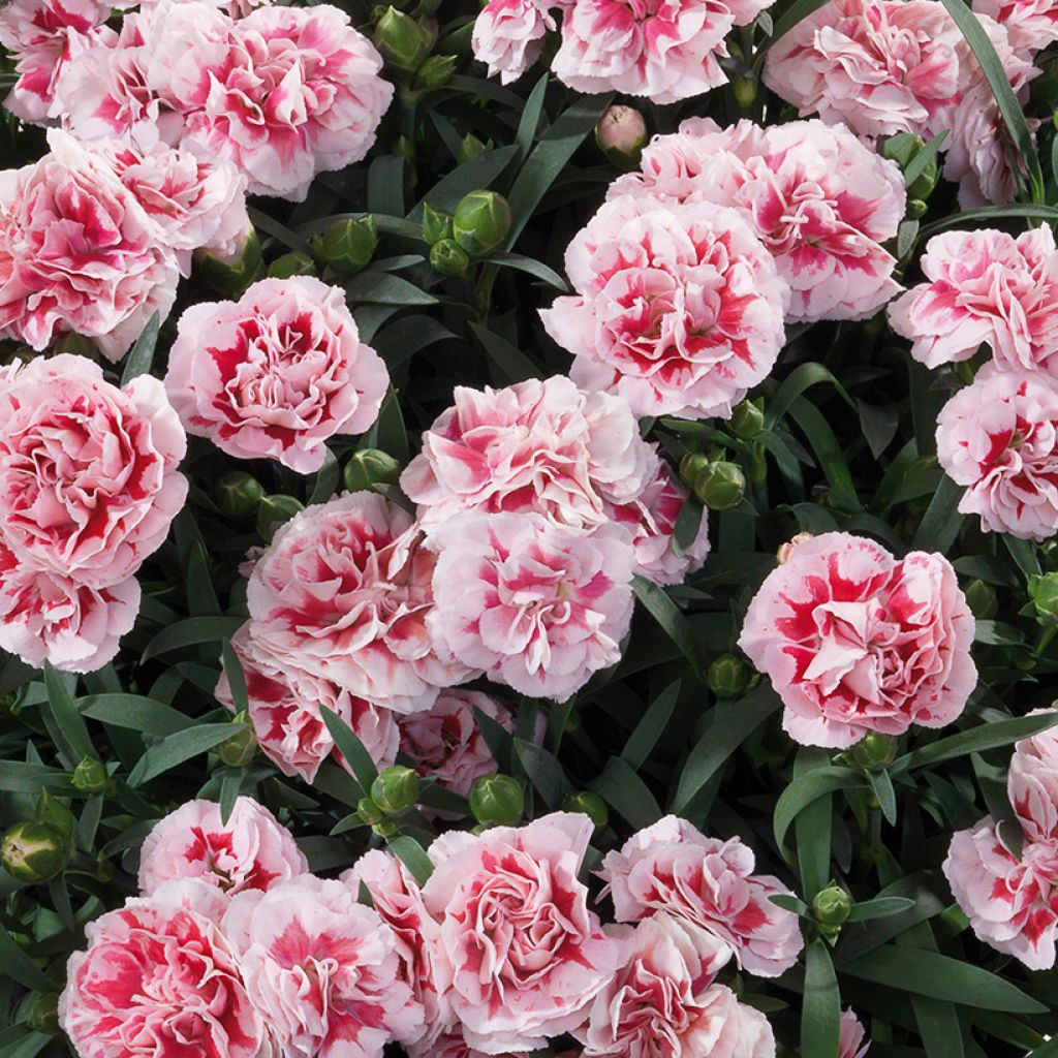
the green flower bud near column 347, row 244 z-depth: 52 centimetres
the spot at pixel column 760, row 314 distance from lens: 48 centimetres
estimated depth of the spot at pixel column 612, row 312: 48 centimetres
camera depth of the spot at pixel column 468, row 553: 46 centimetres
